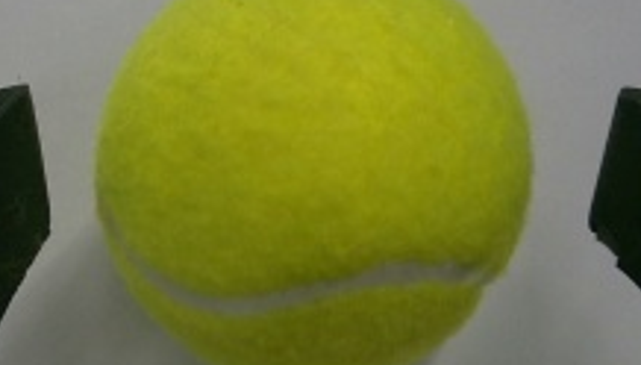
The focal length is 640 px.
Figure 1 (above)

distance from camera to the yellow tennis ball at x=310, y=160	0.071 m
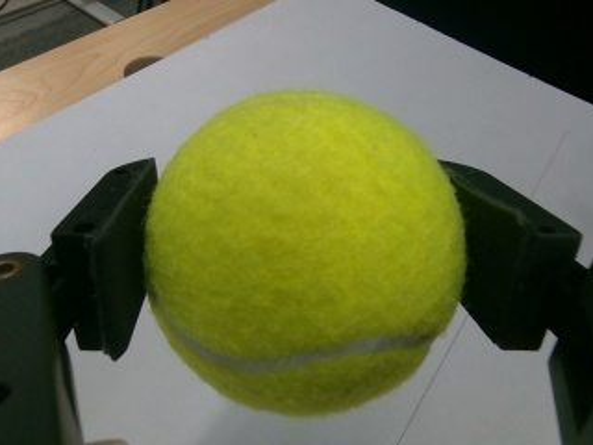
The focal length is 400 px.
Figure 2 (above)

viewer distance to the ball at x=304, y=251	0.070 m
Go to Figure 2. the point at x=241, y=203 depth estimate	0.072 m
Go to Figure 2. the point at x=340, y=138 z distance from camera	0.076 m
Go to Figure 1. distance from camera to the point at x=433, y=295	0.080 m
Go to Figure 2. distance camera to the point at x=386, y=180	0.075 m
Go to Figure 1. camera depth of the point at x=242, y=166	0.071 m
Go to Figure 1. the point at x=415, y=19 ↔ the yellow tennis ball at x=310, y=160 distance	0.023 m
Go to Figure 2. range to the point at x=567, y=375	0.075 m
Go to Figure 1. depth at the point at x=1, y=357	0.110 m
